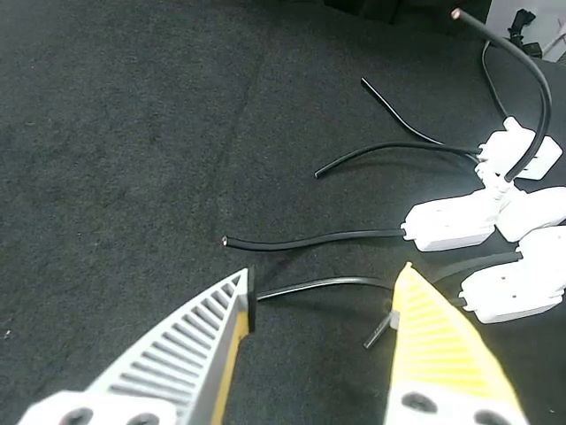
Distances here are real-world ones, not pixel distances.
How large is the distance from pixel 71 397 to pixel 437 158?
0.960 ft

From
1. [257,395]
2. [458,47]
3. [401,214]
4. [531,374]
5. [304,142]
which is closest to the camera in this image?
[257,395]

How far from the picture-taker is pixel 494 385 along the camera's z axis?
0.080m

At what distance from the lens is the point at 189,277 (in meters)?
0.234

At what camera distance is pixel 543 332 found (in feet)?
0.792

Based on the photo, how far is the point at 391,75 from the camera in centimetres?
35.3

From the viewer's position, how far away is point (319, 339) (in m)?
0.223

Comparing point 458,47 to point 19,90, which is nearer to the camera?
point 19,90

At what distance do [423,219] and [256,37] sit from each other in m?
0.219

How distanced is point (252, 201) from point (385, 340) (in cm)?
11.7

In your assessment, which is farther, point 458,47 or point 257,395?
point 458,47

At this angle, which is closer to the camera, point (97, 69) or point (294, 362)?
point (294, 362)

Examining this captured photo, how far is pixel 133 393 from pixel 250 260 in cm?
16.5

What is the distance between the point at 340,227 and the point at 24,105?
0.777 feet

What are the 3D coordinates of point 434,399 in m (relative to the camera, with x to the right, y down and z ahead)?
(0.030, 0.035, 0.074)

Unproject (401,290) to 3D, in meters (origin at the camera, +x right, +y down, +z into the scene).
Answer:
(0.039, 0.025, 0.121)

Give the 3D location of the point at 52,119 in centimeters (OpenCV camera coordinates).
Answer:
(-15.4, -6.3, 28.2)

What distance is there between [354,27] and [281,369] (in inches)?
12.51

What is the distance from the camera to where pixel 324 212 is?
10.57 inches

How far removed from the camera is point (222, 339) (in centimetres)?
9.7

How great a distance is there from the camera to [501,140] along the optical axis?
11.35 inches

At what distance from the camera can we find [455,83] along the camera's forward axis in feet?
1.172

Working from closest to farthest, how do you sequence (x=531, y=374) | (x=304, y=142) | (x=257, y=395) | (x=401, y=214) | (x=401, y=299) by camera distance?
(x=401, y=299) → (x=257, y=395) → (x=531, y=374) → (x=401, y=214) → (x=304, y=142)
